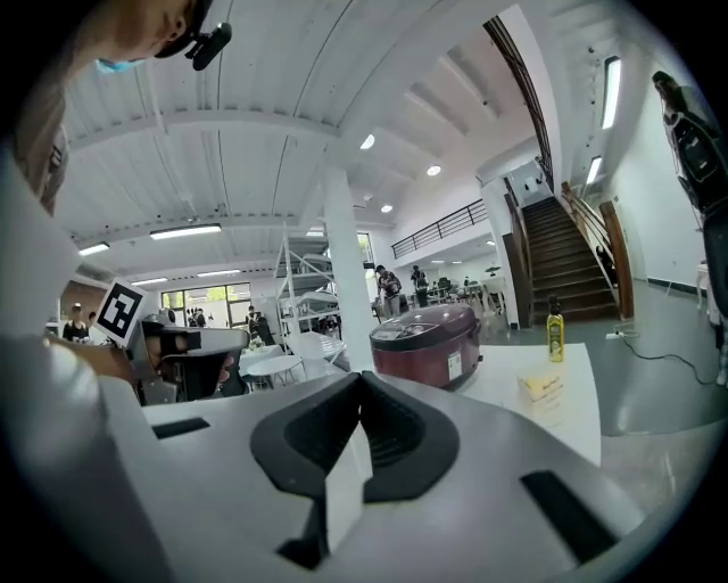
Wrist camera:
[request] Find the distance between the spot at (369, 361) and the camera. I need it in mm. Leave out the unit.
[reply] 1664
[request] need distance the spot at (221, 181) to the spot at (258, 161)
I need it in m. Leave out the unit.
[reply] 0.636
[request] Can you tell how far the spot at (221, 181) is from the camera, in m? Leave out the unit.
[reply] 1.683
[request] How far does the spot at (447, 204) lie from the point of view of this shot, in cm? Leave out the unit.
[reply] 636.4
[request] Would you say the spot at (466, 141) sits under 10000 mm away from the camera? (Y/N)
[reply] Y.
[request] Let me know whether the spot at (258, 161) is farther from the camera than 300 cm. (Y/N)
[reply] N.
